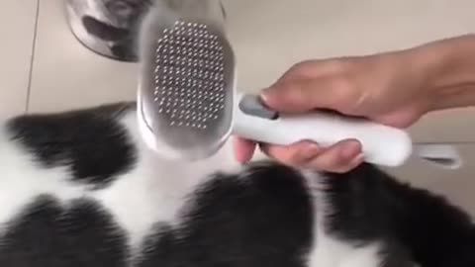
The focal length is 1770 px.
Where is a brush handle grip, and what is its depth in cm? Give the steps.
Location: (322, 131)
Edges: (235, 117), (411, 146)
Size in pixels = √((411 - 235)² + (146 - 117)²) = 178 px
Actual size ≈ 12.2 cm
Distance = focal length × actual size / size in pixels = 1770 × 12.2 / 178 = 121.3 cm
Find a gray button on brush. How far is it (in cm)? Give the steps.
Location: (256, 108)
Edges: (240, 100), (277, 117)
Size in pixels = √((277 - 240)² + (117 - 100)²) = 41 px
Actual size ≈ 2.7 cm
Distance = focal length × actual size / size in pixels = 1770 × 2.7 / 41 = 116.6 cm
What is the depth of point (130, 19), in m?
1.400
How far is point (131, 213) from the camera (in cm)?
126.6
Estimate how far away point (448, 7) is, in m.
1.489
